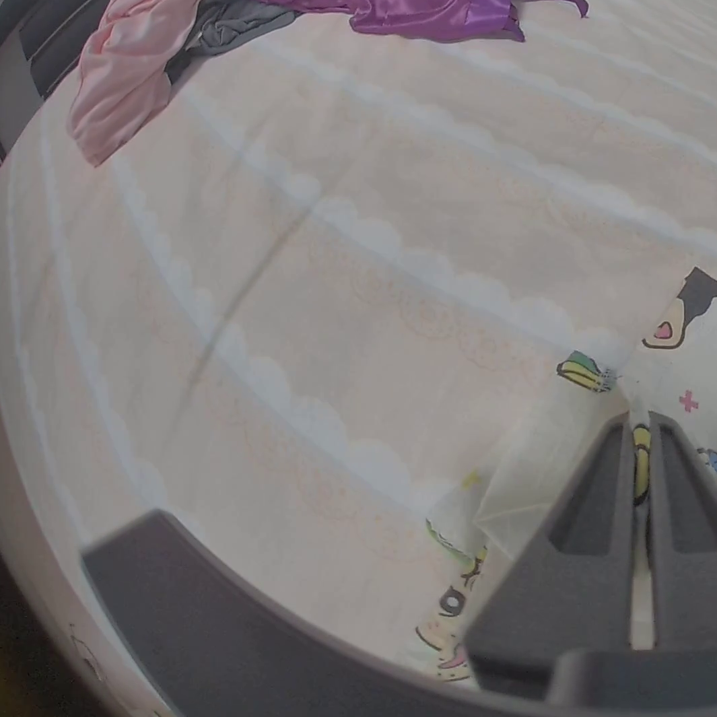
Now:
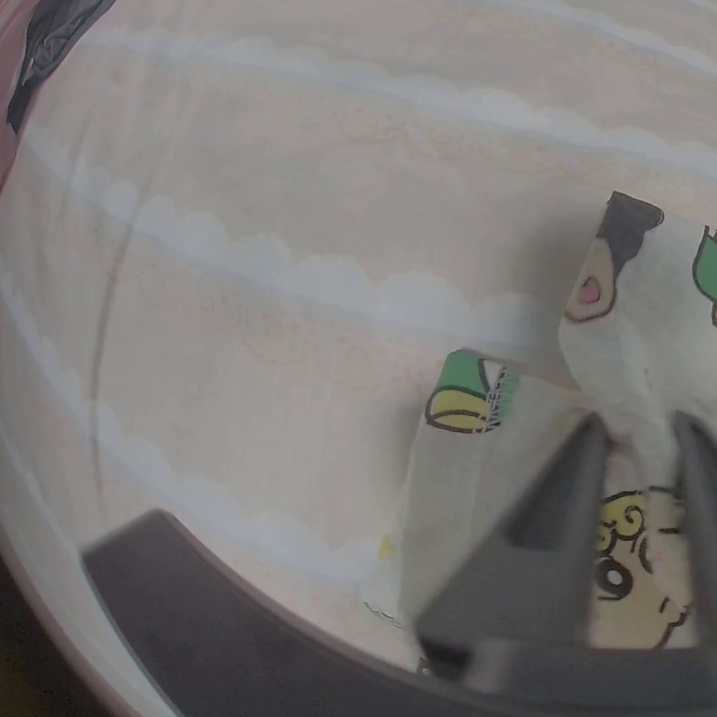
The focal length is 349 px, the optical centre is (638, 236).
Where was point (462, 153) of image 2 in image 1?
[585, 227]
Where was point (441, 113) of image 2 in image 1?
[573, 196]
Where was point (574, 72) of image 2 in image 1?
[669, 182]
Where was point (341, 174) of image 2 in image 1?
[498, 222]
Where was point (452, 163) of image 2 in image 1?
[577, 232]
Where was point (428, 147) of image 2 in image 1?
[562, 218]
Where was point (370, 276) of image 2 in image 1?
[510, 295]
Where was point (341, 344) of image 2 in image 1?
[478, 334]
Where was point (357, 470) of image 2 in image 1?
[463, 424]
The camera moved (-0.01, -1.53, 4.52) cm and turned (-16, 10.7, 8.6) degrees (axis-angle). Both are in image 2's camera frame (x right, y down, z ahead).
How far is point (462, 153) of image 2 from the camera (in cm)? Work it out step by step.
Match in image 1: (585, 227)
Lens distortion: too large to triangulate
Depth ~ 11.1 cm
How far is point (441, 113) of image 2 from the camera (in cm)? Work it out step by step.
Match in image 1: (573, 196)
Lens distortion: too large to triangulate
Depth ~ 11.4 cm
